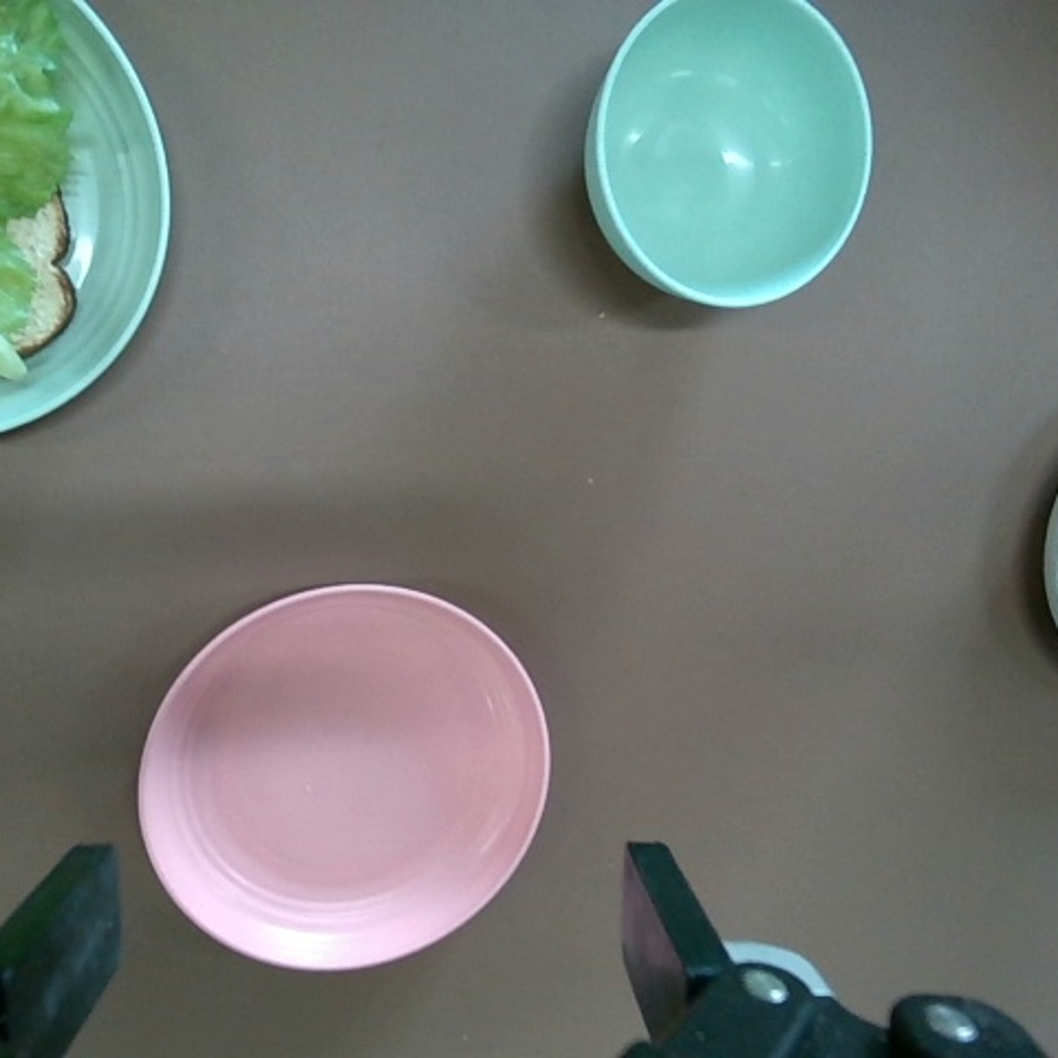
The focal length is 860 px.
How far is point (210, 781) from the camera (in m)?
0.414
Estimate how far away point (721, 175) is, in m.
0.407
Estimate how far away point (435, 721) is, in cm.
43.7
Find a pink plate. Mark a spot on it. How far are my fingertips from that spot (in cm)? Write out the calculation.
Where the fingertips would meet: pixel (374, 861), depth ~ 16.4 cm
Pink plate: pixel (344, 761), depth ~ 43.1 cm
Ahead = object depth - fingertip depth = 43.1 - 16.4 = 26.7 cm
Right of the fingertips ~ -3.2 cm
Down from the fingertips ~ 5.0 cm
Straight-line distance = sqrt(ahead**2 + right**2 + down**2) = sqrt(26.7**2 + (-3.2)**2 + 5.0**2) = 27.4 cm
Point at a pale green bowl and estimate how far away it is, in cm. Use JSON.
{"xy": [732, 115], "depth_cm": 39.8}
